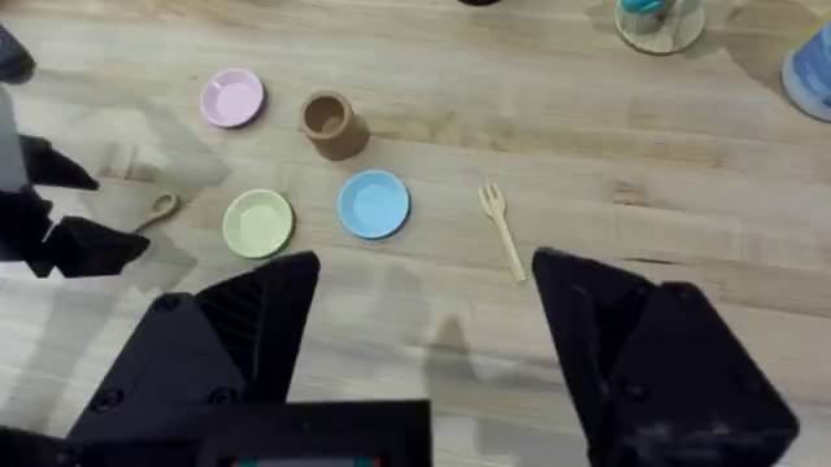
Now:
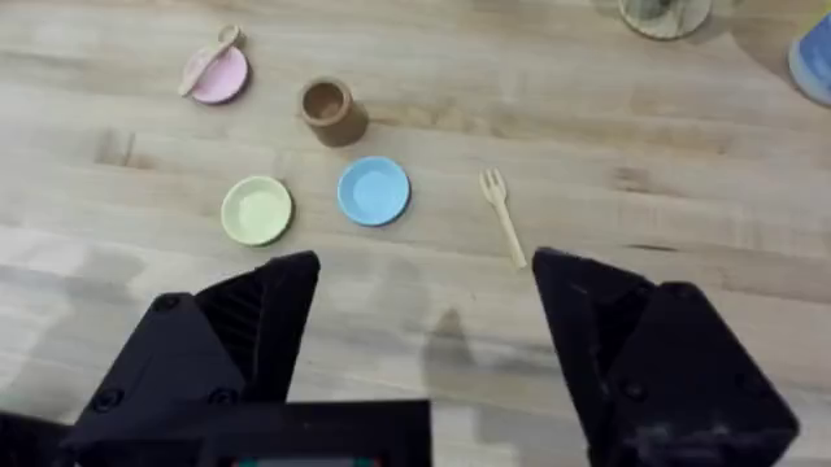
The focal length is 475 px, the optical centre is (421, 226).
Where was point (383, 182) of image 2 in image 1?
[383, 195]
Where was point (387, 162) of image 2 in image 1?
[387, 175]
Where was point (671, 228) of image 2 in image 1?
[670, 241]
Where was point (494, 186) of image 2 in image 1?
[493, 199]
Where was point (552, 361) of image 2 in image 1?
[552, 372]
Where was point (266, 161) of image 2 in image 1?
[267, 174]
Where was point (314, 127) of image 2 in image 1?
[315, 141]
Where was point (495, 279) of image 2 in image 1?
[495, 292]
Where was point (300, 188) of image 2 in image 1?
[301, 201]
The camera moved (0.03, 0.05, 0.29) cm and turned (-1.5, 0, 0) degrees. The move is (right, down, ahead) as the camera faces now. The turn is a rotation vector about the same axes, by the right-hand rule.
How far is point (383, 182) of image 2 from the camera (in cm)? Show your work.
Same point in image 1: (383, 195)
Lens distortion: small
With the camera's turn undone = (383, 195) rotated by (1.5, 0, 0) degrees = (383, 182)
Shift in x = 383 − 383 = 0 px, too small to triangulate
Depth ≈ 52.4 cm
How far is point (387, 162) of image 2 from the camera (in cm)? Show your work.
Same point in image 1: (387, 175)
Lens distortion: small
With the camera's turn undone = (387, 175) rotated by (1.5, 0, 0) degrees = (387, 162)
Shift in x = 387 − 387 = 0 px, too small to triangulate
Depth ≈ 52.2 cm
